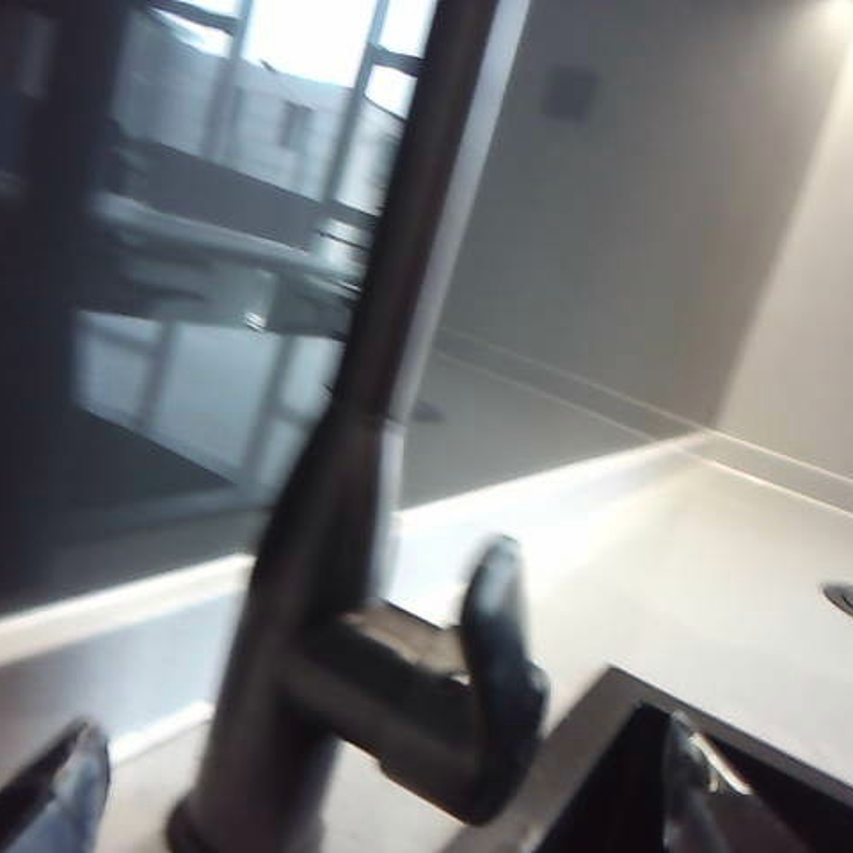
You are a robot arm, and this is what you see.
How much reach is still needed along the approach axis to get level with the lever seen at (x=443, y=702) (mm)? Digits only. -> 79
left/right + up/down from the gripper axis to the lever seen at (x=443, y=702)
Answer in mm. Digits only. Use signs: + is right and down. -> [4, 79]
